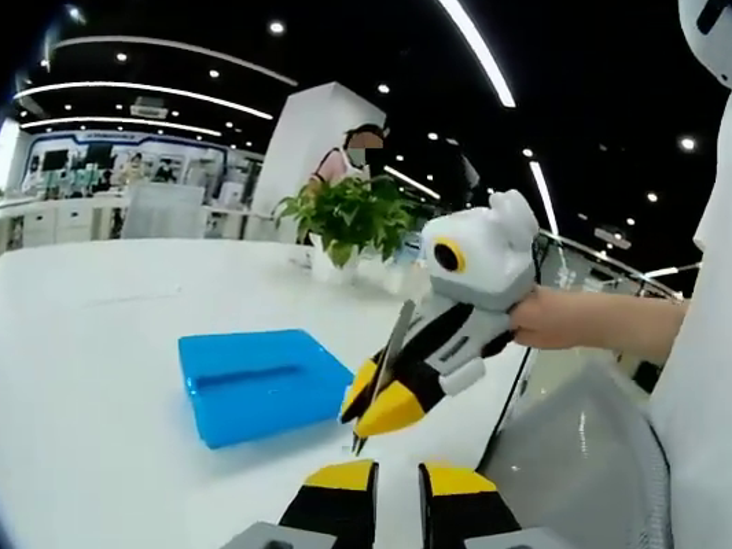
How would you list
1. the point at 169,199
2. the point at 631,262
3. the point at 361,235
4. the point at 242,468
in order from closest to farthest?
the point at 242,468 → the point at 361,235 → the point at 169,199 → the point at 631,262

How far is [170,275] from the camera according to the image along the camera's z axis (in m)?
0.580

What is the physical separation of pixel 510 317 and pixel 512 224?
0.068 meters

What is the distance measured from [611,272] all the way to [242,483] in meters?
5.435

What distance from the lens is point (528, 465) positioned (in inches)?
9.01

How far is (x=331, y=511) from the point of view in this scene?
0.207 feet

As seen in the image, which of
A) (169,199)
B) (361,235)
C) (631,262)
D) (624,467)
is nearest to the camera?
(624,467)

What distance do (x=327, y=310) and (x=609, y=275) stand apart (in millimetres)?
5130

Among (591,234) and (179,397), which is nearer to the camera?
(179,397)

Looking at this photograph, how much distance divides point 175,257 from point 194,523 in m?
0.770

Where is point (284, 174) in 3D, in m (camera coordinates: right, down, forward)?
(-0.910, -1.120, 3.016)

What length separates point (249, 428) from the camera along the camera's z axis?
0.219 meters

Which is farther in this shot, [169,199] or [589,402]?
[169,199]

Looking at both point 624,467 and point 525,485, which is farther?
point 525,485

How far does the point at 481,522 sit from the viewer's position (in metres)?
0.051

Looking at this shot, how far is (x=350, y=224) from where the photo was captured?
75.7 cm

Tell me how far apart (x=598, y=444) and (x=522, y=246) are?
0.659ft

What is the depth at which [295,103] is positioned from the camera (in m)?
3.094

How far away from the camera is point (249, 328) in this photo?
44.9 centimetres

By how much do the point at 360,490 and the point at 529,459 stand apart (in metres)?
0.278

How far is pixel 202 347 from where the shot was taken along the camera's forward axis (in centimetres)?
28.1

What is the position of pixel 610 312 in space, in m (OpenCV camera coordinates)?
(0.206, 0.024, 0.181)

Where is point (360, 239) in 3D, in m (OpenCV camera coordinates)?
(-0.015, -0.094, 0.775)
